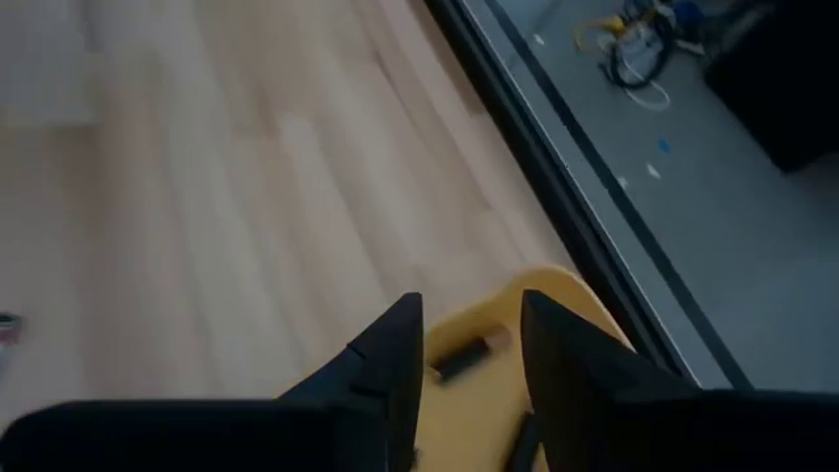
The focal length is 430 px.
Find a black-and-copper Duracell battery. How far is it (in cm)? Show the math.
Location: (464, 358)
Endpoints: (436, 374), (508, 332)
Size in the image = sqrt((508 - 436)**2 + (374 - 332)**2) = 83 px
Real size ~ 4.7 cm
Distance from the camera = focal length * real size / size in the image = 430 * 4.7 / 83 = 24.3 cm
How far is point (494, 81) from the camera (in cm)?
31.7
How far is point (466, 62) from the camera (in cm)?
33.7
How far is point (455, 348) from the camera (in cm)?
23.5
